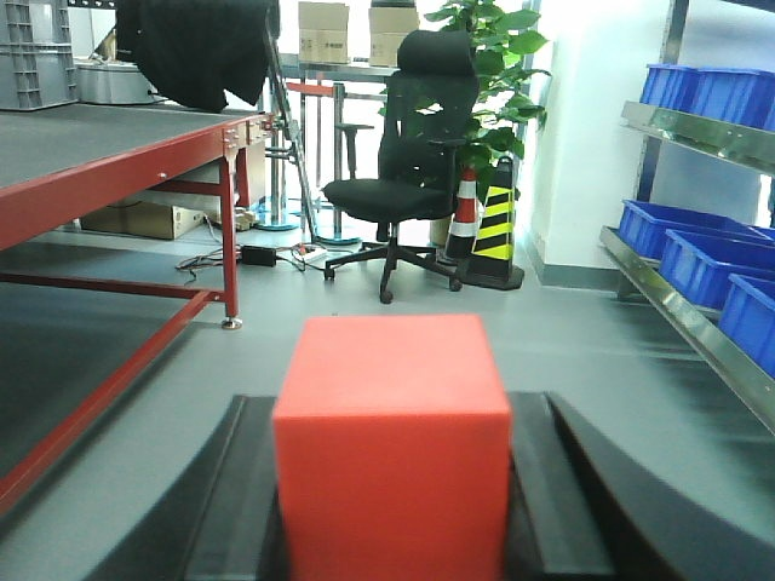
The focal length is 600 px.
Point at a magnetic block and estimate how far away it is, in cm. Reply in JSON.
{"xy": [394, 412], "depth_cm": 7.9}
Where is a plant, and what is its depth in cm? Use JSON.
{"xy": [501, 35], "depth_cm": 298.7}
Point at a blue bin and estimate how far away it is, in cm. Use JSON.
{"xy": [746, 321], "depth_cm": 151.9}
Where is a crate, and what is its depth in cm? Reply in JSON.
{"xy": [698, 265], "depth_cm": 182.9}
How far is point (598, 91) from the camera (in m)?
2.620
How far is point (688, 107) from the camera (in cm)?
207.0
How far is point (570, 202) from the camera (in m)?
2.809
